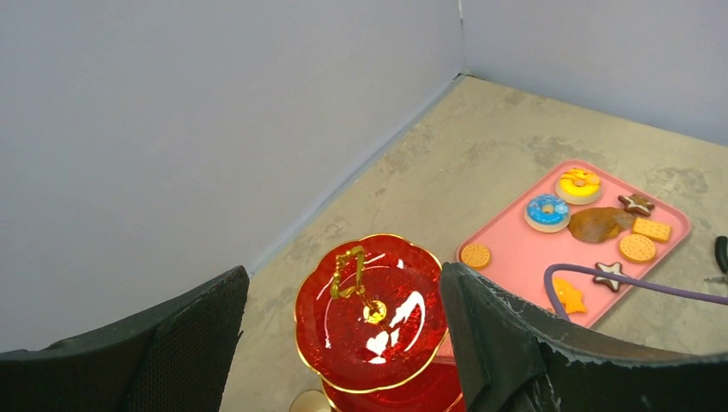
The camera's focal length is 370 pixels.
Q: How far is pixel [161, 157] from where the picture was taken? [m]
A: Around 0.556 metres.
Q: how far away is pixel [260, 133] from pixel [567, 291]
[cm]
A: Around 56.0 centimetres.
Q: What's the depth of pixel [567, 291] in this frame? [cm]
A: Around 54.0 centimetres.
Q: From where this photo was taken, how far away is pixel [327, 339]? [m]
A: Around 0.357 metres.
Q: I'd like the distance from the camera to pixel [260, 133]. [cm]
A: Around 65.3 centimetres.
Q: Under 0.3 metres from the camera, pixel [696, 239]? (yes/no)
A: No.
